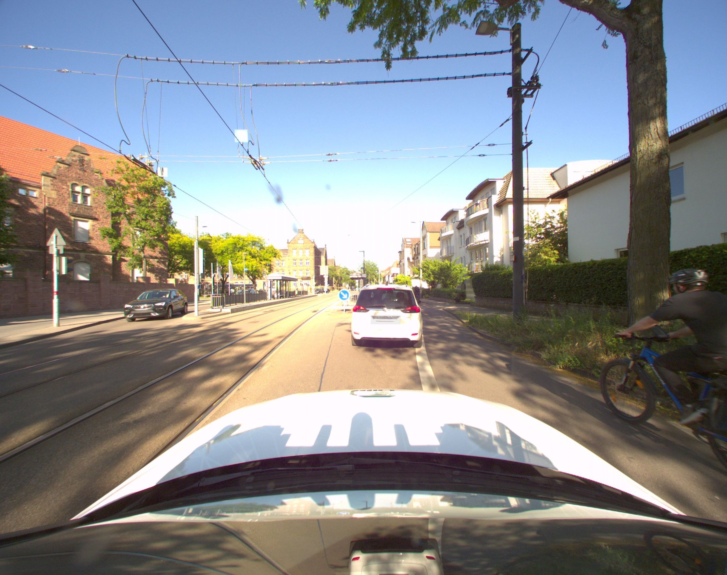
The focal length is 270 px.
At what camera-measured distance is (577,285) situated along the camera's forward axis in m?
9.99

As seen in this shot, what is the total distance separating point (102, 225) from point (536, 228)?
45.3 metres

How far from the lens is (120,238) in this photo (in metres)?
30.4

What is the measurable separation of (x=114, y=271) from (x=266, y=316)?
3173 cm

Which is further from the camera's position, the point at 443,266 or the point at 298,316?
the point at 443,266

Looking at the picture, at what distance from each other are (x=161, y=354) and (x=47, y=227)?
3676 centimetres

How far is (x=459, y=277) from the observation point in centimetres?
2770

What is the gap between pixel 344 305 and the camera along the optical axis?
18108 mm

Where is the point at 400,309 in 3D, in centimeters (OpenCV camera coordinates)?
(76, 54, 643)

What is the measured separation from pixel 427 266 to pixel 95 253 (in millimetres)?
39068

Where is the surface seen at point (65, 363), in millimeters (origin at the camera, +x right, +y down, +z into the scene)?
(-6742, 1710, 6056)

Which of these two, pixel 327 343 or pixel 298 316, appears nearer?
pixel 327 343

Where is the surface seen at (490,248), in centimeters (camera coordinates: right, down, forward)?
(1138, -341, 2536)

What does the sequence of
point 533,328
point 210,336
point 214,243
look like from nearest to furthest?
1. point 533,328
2. point 210,336
3. point 214,243

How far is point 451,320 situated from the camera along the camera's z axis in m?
12.8

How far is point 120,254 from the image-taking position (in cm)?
3098

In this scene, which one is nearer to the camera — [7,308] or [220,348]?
[220,348]

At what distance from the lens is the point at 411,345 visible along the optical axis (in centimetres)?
667

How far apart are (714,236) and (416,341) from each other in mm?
12460

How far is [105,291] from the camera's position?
20.4 metres

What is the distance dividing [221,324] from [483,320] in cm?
1105

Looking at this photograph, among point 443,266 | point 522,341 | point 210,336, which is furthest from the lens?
point 443,266

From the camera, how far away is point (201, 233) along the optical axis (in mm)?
70001
